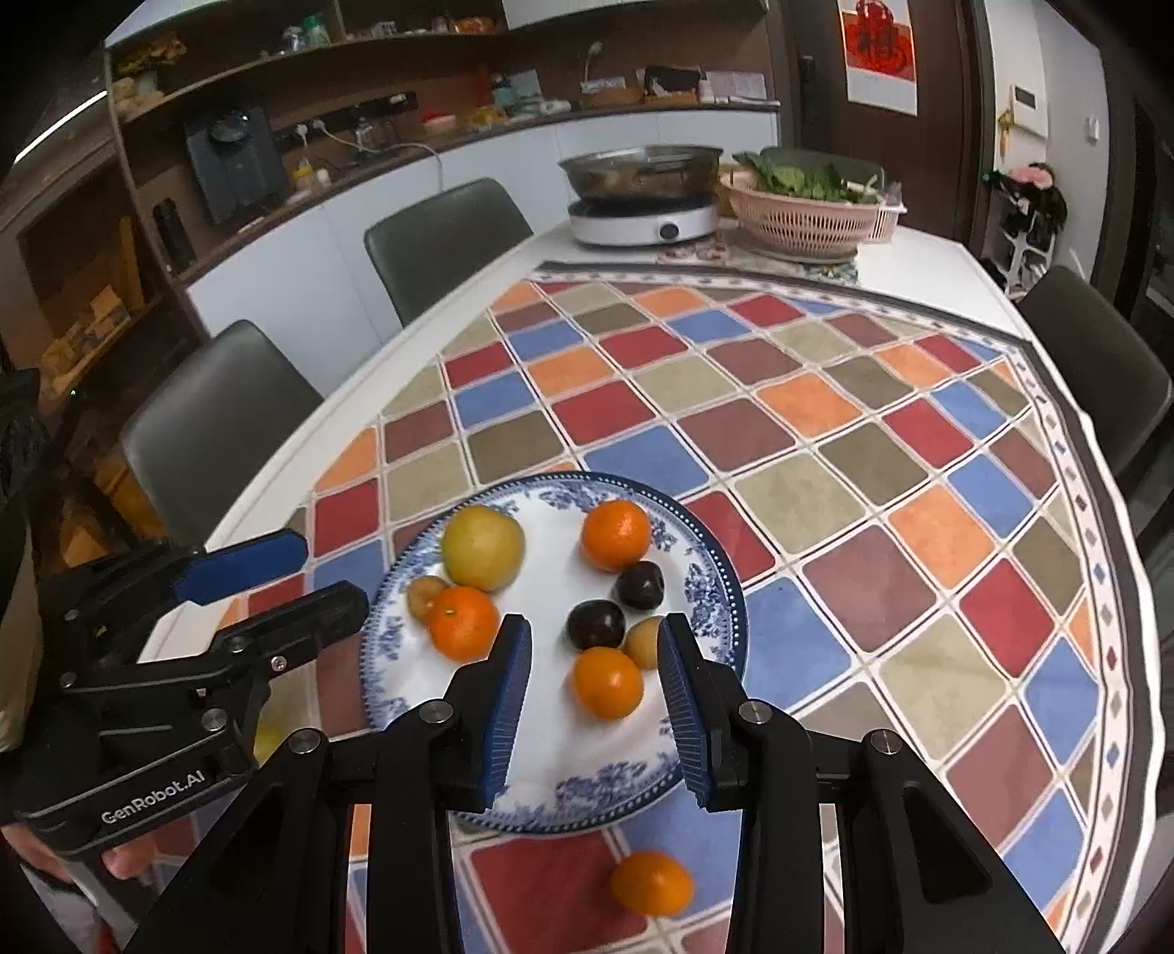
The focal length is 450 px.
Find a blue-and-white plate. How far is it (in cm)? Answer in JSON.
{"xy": [397, 698], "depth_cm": 21.5}
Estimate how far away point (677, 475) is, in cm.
29.9
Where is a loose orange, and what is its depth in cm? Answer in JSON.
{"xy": [651, 883], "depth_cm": 13.0}
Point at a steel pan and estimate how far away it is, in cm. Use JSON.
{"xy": [642, 179], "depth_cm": 49.8}
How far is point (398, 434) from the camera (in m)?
0.39
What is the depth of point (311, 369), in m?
0.87
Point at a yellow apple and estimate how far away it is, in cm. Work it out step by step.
Location: (483, 547)
Endpoints: (441, 536), (523, 560)
Span in the image = sqrt((523 - 441)^2 + (560 - 536)^2) = 85 px
Physical span: about 4.8 cm
Depth = focal length * physical span / span in the image = 450 * 4.8 / 85 = 25.4 cm
